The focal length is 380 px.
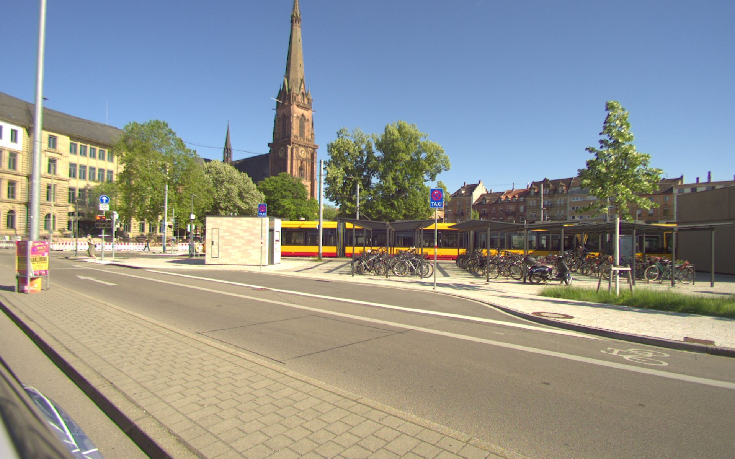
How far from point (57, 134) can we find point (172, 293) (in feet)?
246

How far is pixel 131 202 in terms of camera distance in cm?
6070

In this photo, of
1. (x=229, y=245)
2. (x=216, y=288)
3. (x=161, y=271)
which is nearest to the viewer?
(x=216, y=288)

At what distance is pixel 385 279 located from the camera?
16.3 m

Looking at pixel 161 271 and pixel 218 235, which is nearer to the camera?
pixel 161 271

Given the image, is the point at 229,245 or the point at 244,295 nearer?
the point at 244,295

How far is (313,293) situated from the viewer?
37.8 ft

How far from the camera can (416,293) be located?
11324 millimetres

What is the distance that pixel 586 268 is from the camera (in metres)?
19.0

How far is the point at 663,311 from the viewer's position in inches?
350

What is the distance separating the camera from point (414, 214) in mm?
58060

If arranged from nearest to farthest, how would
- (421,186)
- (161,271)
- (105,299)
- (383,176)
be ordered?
(105,299)
(161,271)
(421,186)
(383,176)

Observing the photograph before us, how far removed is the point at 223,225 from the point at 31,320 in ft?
53.6

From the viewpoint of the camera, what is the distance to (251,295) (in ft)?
35.6

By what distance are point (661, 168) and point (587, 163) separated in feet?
7.45

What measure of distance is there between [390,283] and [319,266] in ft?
34.2

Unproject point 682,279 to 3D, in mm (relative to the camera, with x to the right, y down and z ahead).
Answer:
(13637, 2125, 16253)

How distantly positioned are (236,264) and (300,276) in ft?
24.6

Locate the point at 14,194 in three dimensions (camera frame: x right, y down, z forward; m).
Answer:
(-55.91, -5.29, 61.49)

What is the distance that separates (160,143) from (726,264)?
69445mm

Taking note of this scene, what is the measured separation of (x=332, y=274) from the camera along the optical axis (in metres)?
18.1

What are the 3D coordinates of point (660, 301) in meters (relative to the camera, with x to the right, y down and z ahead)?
(7.73, 1.85, 9.90)

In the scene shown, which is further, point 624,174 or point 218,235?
point 218,235
